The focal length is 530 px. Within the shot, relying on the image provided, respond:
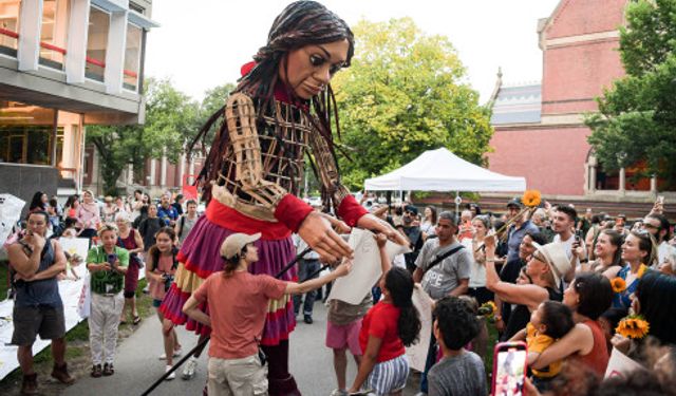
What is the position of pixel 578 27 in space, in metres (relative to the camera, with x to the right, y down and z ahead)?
(14.50, -10.26, 32.16)

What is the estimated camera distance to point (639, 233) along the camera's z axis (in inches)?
193

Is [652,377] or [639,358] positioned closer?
[652,377]

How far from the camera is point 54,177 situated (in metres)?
15.3

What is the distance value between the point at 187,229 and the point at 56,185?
27.2 feet

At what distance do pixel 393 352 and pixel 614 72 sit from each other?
32600 mm

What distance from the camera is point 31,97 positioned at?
50.5 feet

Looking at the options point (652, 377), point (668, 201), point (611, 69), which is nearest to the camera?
point (652, 377)

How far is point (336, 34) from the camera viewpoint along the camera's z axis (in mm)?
2682

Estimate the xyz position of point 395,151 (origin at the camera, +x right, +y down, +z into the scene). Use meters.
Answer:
(2.58, -2.09, 23.91)

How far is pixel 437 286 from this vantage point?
5.37 m

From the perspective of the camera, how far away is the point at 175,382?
5512 mm

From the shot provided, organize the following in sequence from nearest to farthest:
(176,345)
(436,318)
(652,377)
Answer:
(652,377) < (436,318) < (176,345)

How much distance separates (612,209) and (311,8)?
102 feet

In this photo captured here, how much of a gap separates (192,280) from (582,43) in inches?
1348

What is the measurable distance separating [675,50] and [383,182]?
45.6 ft

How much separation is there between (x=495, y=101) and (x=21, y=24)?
105 feet

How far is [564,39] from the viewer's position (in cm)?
3266

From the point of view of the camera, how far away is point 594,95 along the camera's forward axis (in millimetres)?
31453

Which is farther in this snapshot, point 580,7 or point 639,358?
point 580,7

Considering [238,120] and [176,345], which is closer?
[238,120]

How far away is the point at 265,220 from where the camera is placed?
9.17 feet

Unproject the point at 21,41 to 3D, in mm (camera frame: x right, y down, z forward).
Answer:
(-8147, -4026, 13719)
